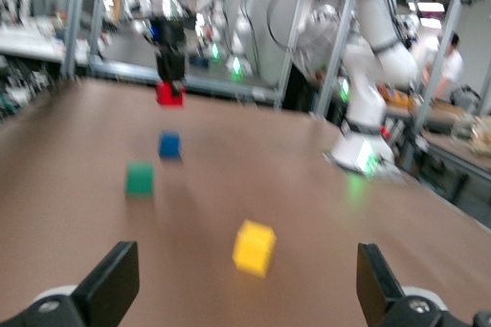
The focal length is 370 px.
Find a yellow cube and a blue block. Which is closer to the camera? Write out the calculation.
Yellow cube: at (256, 239), depth: about 58.3 cm
Blue block: at (168, 140), depth: about 95.1 cm
Depths: 58.3 < 95.1
Closer to the camera: yellow cube
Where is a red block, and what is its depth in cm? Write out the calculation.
Location: (167, 98)
Edges: (157, 94), (184, 94)
Apparent span = 184 - 157 = 27 px
Actual span: about 5.7 cm
Distance = focal length * actual span / apparent span = 370 * 5.7 / 27 = 78.1 cm
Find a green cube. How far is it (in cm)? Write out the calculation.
Location: (139, 185)
Edges: (139, 194), (140, 162)
Apparent span = sqrt((140 - 139)^2 + (194 - 162)^2) = 32 px
Actual span: about 6.4 cm
Distance = focal length * actual span / apparent span = 370 * 6.4 / 32 = 74.0 cm
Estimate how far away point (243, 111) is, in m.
1.652
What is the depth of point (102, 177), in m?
0.767
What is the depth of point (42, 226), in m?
0.568
